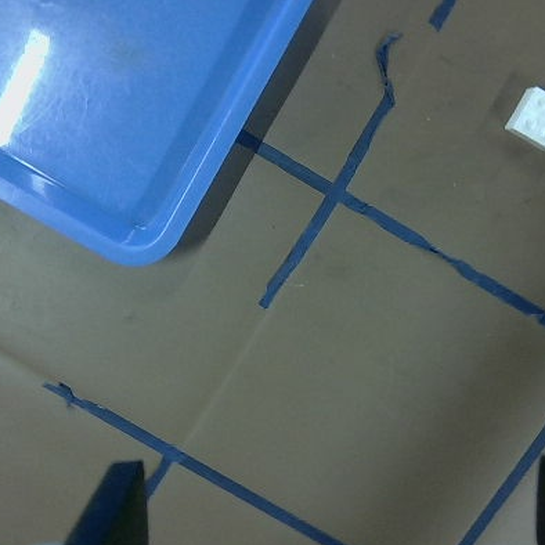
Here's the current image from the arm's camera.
Operator: Would a move to the left bring the gripper in line with the white block?
Robot: no
Operator: End effector frame, image vertical: up or down toward the white block?
Robot: up
Operator: How far ahead, along the approach direction, is the white block from the gripper fingers? (Unit: millimeters) Digits only.
Robot: 296
